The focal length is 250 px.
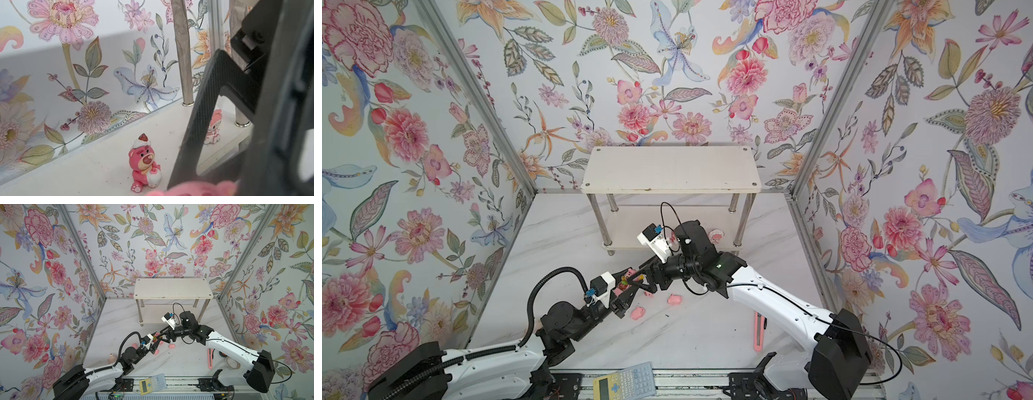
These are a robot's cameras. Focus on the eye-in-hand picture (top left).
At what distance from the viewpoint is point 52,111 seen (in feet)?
2.152

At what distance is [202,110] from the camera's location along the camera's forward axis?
123 mm

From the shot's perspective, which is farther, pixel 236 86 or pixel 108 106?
pixel 108 106

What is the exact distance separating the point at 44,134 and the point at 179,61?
35.3cm

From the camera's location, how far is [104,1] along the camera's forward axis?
2.189ft

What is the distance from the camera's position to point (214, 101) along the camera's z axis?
126 millimetres

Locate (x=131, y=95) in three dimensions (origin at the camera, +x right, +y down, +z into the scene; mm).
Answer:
(-70, -11, 777)

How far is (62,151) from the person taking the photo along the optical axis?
682mm

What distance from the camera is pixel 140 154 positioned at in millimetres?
366

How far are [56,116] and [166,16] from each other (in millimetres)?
404

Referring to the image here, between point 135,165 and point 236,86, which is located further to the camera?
point 135,165

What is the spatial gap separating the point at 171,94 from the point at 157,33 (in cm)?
20.2

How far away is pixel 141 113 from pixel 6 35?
0.384m

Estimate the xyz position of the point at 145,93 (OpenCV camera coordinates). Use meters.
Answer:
(-0.030, -0.017, 0.805)

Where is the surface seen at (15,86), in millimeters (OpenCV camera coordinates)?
(-293, -26, 603)

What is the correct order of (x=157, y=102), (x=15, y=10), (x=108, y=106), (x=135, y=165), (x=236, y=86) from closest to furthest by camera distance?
1. (x=236, y=86)
2. (x=135, y=165)
3. (x=15, y=10)
4. (x=108, y=106)
5. (x=157, y=102)

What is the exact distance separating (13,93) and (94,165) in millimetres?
273

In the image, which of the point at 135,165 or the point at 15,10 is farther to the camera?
the point at 15,10

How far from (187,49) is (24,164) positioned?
434 mm

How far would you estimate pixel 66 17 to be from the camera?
62.9 centimetres

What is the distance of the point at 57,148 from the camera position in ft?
2.220

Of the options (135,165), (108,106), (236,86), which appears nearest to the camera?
(236,86)

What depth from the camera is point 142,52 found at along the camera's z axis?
0.767m
